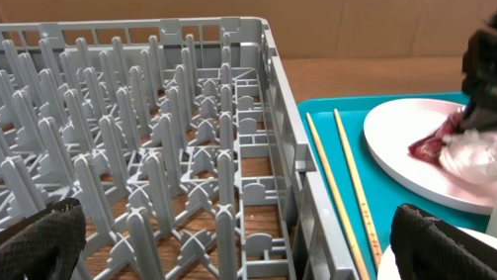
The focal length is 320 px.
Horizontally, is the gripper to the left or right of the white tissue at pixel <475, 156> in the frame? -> left
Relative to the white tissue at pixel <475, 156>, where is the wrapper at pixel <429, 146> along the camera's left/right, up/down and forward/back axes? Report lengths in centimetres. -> 2.3 cm left, 0.5 cm up, 3.9 cm forward
